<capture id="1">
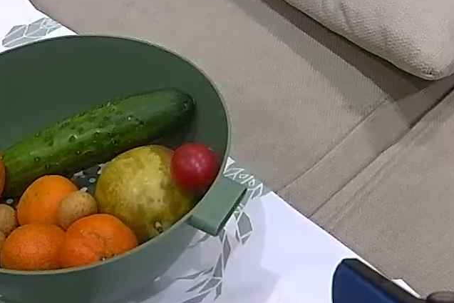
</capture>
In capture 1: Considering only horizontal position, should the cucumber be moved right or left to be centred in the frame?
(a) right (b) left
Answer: a
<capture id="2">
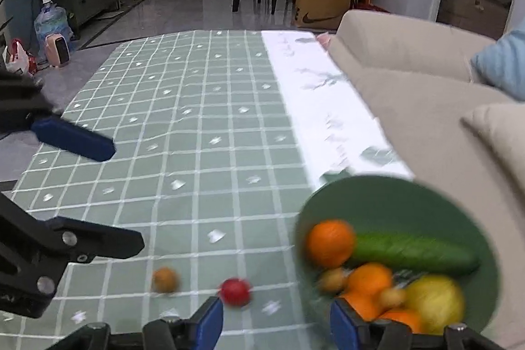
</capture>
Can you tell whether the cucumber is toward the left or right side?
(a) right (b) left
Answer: a
